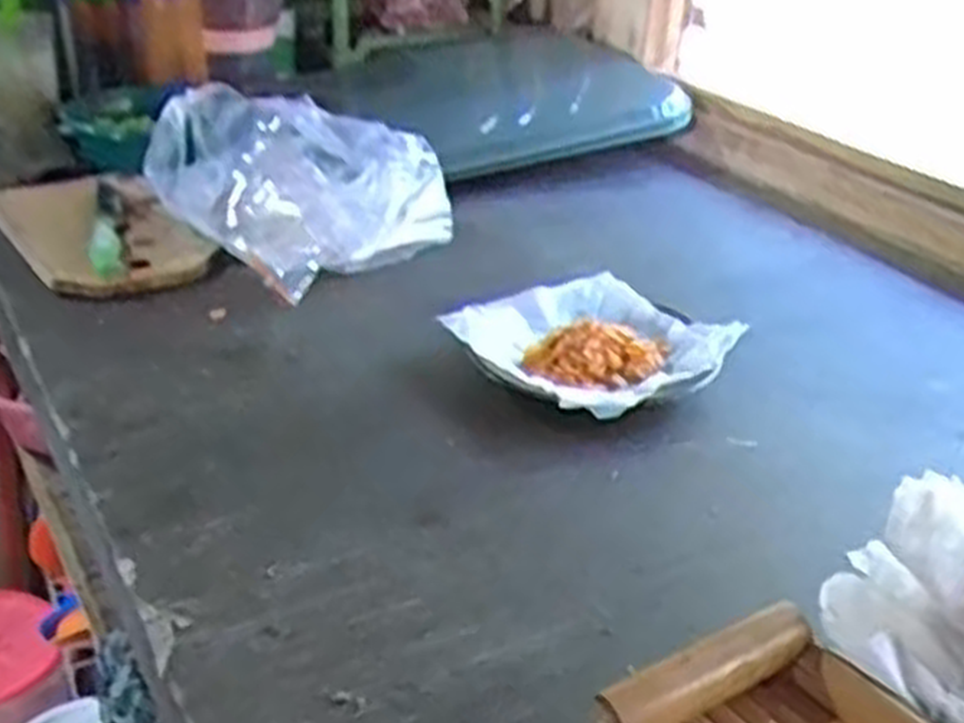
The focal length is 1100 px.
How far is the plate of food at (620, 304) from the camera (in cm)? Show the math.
Endpoints: (437, 317), (746, 331)
True size ≈ 23.5 cm
Size in pixels = √((746 - 437)² + (331 - 317)²) = 309 px
Distance from the camera = focal length · true size / size in pixels = 1100 · 23.5 / 309 = 83.7 cm
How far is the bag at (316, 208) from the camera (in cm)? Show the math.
Endpoints: (149, 140), (450, 241)
True size ≈ 29.6 cm
Size in pixels = √((450 - 149)² + (241 - 140)²) = 317 px
Distance from the camera = focal length · true size / size in pixels = 1100 · 29.6 / 317 = 102.7 cm
